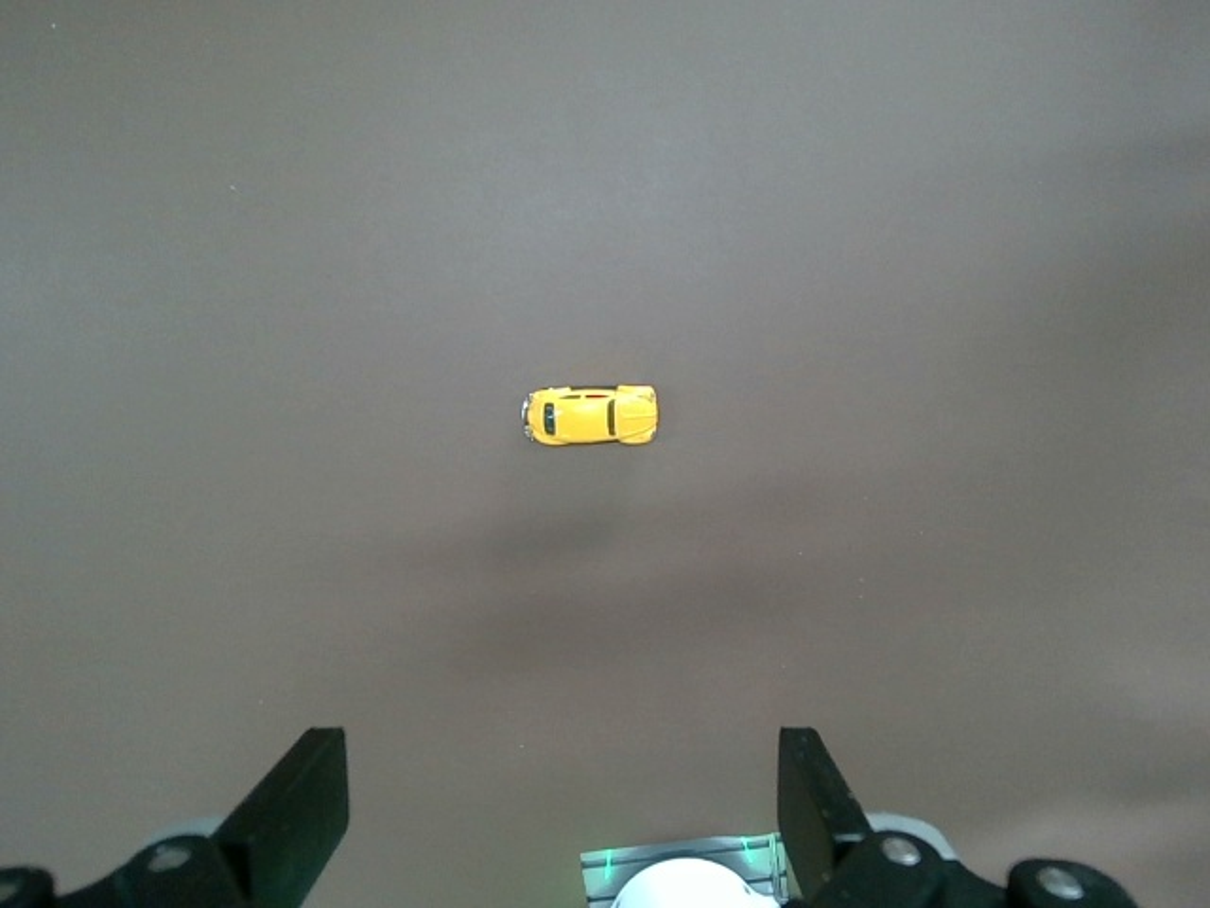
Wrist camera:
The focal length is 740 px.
The width of the yellow beetle car is 5 centimetres.
The maximum extent of the yellow beetle car is roughly 11 centimetres.
The yellow beetle car sits 58 centimetres from the camera.
